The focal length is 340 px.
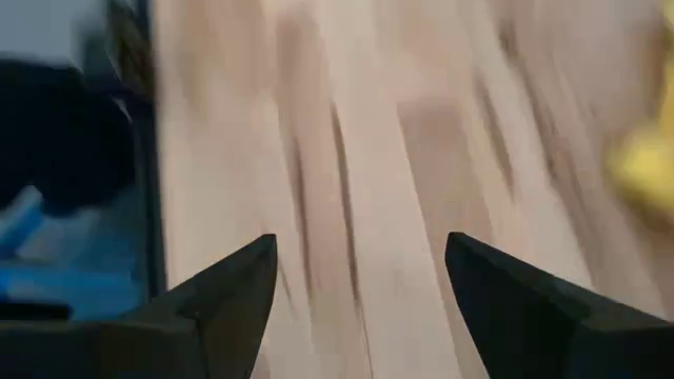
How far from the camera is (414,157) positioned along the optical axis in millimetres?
242

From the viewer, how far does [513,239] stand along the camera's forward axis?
0.739ft

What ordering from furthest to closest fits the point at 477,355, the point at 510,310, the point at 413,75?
the point at 413,75, the point at 477,355, the point at 510,310

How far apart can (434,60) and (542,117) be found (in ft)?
0.288

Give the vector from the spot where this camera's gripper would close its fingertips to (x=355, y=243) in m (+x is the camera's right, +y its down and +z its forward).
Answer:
(0.002, 0.018, 0.124)

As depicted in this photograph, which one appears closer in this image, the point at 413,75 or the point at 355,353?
the point at 355,353

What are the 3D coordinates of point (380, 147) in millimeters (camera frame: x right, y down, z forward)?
(32, -30, 245)

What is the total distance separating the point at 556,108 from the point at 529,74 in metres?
0.032

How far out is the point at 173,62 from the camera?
0.898 ft

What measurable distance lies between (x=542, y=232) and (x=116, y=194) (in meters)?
0.307

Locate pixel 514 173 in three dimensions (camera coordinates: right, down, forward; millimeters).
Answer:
(123, -12, 234)

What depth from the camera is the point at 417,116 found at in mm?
247

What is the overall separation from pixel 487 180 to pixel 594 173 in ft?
0.236

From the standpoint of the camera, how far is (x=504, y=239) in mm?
226

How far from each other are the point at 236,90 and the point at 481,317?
239 millimetres

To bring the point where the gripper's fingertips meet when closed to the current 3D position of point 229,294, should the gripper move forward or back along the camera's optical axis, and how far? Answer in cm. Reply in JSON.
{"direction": "back", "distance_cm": 4.5}

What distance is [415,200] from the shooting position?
9.28 inches

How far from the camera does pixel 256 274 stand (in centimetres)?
7.8

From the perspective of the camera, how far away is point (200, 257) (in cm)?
24.0

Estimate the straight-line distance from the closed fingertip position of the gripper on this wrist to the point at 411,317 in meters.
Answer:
0.135

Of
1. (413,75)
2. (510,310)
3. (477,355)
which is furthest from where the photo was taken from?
(413,75)

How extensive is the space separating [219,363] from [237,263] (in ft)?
0.074

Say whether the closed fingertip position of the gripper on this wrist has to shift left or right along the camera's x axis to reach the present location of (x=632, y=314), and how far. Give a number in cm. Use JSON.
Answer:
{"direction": "right", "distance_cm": 4.1}

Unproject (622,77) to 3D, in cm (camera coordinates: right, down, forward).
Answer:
(20.5, -8.1, 24.1)

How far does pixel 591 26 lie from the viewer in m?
0.250
